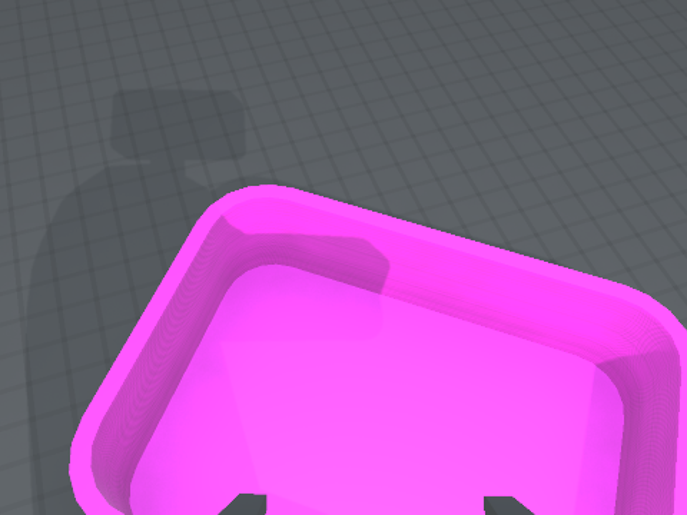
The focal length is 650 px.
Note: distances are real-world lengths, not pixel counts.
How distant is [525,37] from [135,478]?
1.369 feet

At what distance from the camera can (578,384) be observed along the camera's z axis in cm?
34.5

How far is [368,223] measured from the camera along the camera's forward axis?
320mm

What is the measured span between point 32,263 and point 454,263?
244mm

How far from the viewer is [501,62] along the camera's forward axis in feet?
1.606

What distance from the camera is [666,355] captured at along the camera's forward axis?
297mm

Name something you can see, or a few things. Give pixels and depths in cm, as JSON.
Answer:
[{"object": "bin", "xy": [387, 378], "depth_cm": 34.3}]

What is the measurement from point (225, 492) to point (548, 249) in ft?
0.766

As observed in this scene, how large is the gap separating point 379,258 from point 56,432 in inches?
7.33

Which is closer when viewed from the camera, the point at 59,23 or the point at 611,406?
the point at 611,406

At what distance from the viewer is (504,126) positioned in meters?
0.452

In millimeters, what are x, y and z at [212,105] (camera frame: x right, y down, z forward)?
(-92, -107, 454)

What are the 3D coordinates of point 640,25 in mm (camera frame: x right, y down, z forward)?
(238, -186, 520)

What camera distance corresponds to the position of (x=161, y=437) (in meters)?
0.322

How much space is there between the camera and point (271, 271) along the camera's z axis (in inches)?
14.86

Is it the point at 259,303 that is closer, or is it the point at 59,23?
the point at 259,303

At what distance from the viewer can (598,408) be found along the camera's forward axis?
1.110ft

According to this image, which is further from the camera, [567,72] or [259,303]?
[567,72]
